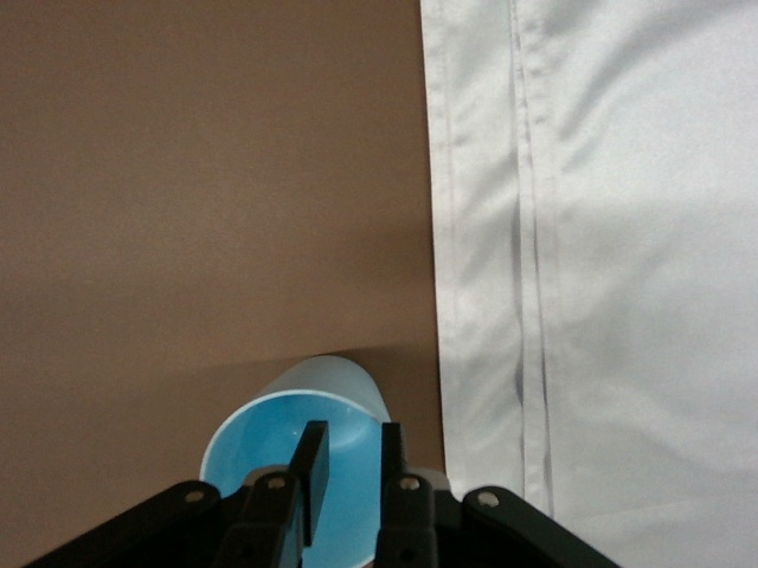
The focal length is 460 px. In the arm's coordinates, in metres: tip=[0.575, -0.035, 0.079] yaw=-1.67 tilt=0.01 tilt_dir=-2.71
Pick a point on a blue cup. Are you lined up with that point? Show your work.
Blue cup: pixel (327, 387)
Where the gripper would land: (362, 389)
Error right in the image: about -0.010 m
Error up in the image: about 0.023 m
Image right, in the arm's axes = (cos(yaw), sin(yaw)) = (cos(-1.67), sin(-1.67)) = (-0.099, -0.995)
Image up, in the arm's axes = (-sin(yaw), cos(yaw)) = (0.995, -0.099)
Move = error right * image right + error up * image up = -0.010 * (-0.099, -0.995) + 0.023 * (0.995, -0.099) = (0.024, 0.008) m
Goal = tip + move = (0.575, -0.035) + (0.024, 0.008) = (0.599, -0.027) m
Length of the move = sqrt(0.024^2 + 0.008^2) = 0.025 m
Lined up (within 0.02 m)? 0.025 >= 0.02, so no
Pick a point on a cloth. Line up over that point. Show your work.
Cloth: pixel (593, 123)
Where the gripper would land: (362, 389)
Error right in the image: about 0.119 m
Error up in the image: about 0.136 m
Image right, in the arm's axes = (cos(yaw), sin(yaw)) = (cos(-1.67), sin(-1.67)) = (-0.099, -0.995)
Image up, in the arm's axes = (-sin(yaw), cos(yaw)) = (0.995, -0.099)
Move = error right * image right + error up * image up = 0.119 * (-0.099, -0.995) + 0.136 * (0.995, -0.099) = (0.124, -0.132) m
Goal = tip + move = (0.575, -0.035) + (0.124, -0.132) = (0.699, -0.167) m
Length of the move = sqrt(0.124^2 + (-0.132)^2) = 0.181 m
Lined up before the move (within 0.02 m)? 0.181 >= 0.02, so no
